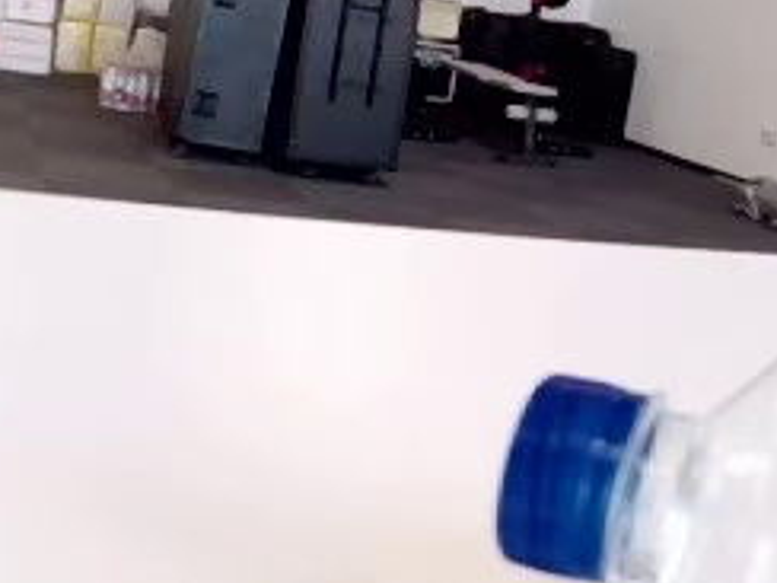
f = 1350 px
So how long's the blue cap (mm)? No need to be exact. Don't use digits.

twenty-eight millimetres

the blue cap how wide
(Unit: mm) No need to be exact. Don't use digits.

fifteen millimetres

